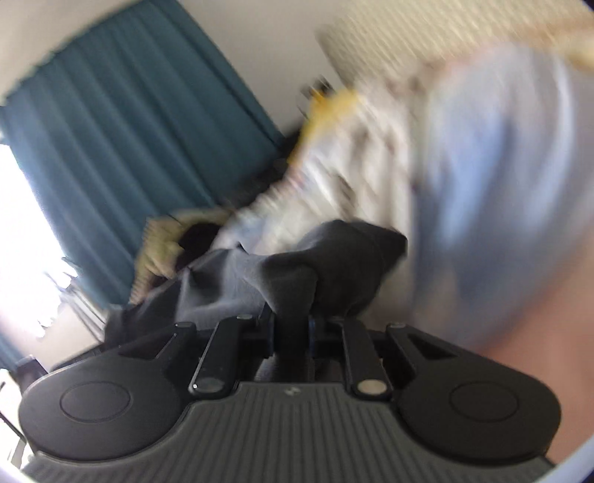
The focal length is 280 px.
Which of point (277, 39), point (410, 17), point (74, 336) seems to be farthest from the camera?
point (74, 336)

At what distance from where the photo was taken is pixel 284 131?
1895mm

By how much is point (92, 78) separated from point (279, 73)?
129.0cm

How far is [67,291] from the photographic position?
119.7 centimetres

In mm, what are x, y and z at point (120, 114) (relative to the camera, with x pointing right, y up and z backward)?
(-1106, 807, -1418)

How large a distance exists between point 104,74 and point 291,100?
1318 mm

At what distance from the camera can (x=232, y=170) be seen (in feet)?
5.968

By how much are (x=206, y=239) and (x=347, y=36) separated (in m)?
1.128

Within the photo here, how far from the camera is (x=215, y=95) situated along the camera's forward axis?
169.9 centimetres

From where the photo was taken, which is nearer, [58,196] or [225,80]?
[58,196]

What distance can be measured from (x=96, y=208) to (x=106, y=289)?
20.60 inches

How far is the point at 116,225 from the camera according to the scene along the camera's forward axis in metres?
1.503

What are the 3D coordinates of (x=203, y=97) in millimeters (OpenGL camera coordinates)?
(-601, 970, -1660)

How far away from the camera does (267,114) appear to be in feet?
6.186

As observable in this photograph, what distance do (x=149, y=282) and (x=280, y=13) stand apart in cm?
158.6

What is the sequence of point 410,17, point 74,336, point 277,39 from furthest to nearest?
point 74,336 > point 277,39 > point 410,17

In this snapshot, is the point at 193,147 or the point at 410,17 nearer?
the point at 410,17

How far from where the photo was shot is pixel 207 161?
1.733 metres

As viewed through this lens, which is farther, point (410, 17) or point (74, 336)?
point (74, 336)

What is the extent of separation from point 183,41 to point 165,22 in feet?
0.829

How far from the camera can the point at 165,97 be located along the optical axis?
1540 mm

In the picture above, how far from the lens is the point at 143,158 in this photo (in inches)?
60.45

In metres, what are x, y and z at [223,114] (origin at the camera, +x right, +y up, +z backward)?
(-0.467, 0.864, -1.741)
